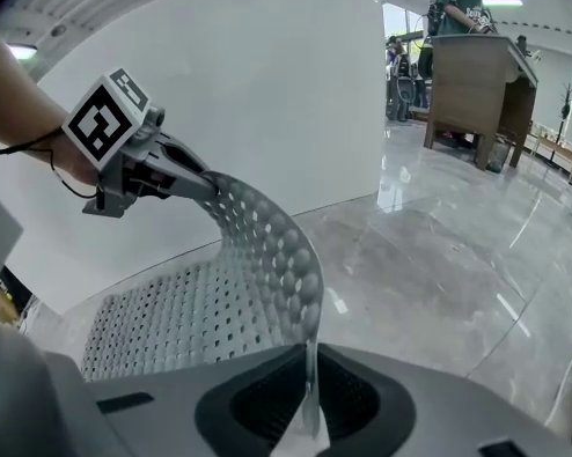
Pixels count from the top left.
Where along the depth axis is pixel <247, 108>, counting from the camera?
approx. 32.8 cm
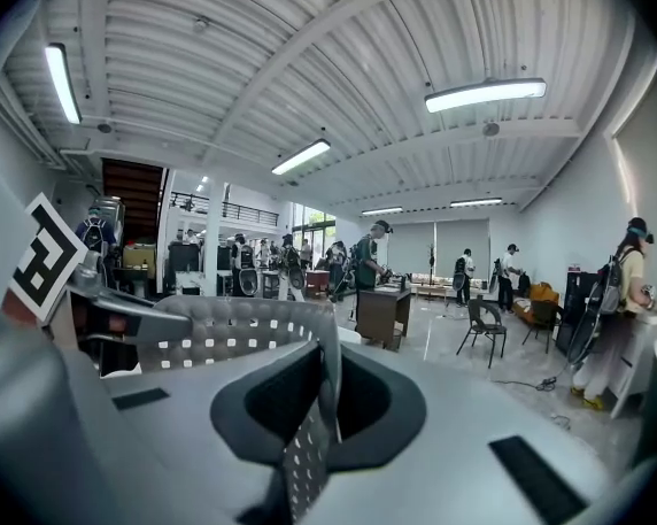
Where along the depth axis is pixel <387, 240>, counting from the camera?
approx. 444.7 cm
